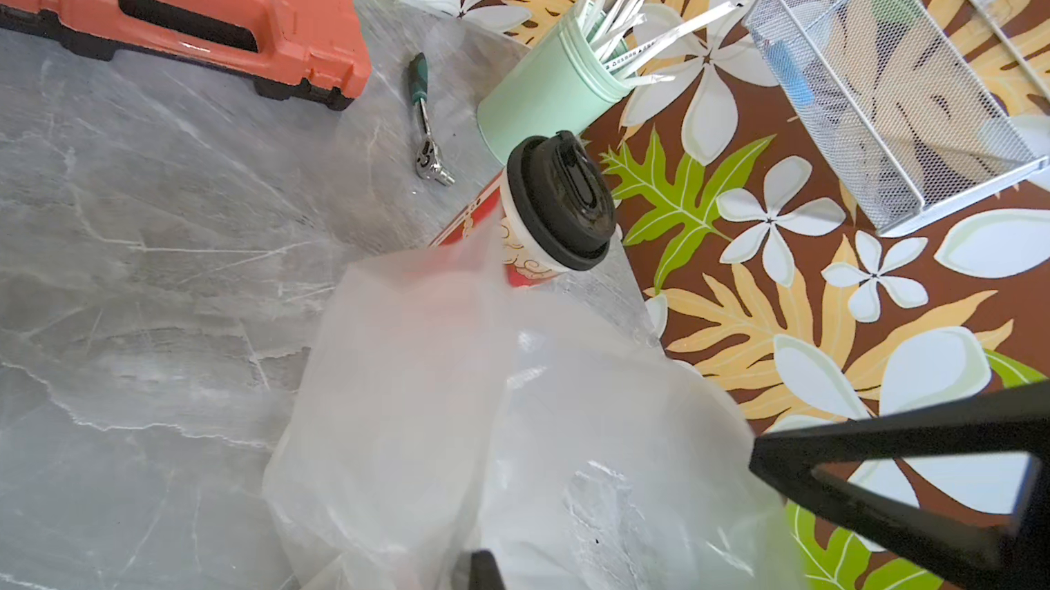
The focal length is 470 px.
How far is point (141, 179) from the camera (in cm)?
30.7
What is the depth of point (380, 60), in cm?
49.8
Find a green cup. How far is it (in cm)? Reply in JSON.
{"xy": [558, 90], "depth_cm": 49.4}
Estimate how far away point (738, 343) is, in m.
0.66
